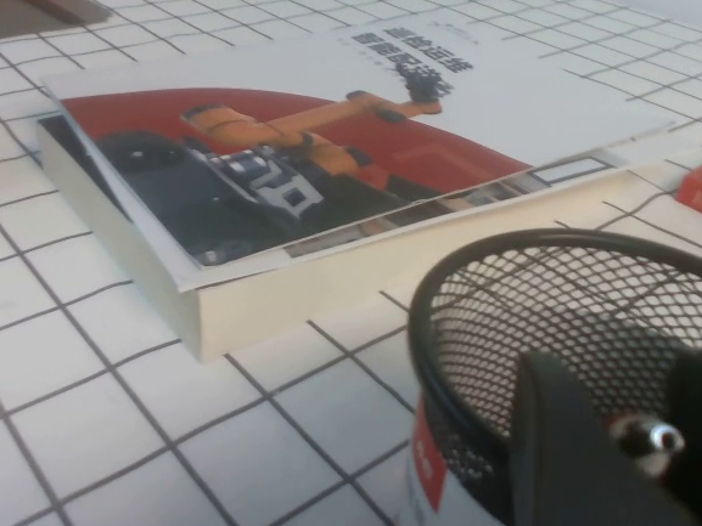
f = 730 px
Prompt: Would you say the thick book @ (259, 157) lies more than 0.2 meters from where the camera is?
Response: Yes

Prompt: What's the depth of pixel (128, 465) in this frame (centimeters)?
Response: 24.3 centimeters

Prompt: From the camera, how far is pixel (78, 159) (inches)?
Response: 13.7 inches

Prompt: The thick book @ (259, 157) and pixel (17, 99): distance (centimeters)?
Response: 22.7 centimeters

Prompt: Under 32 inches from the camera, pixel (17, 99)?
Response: Yes

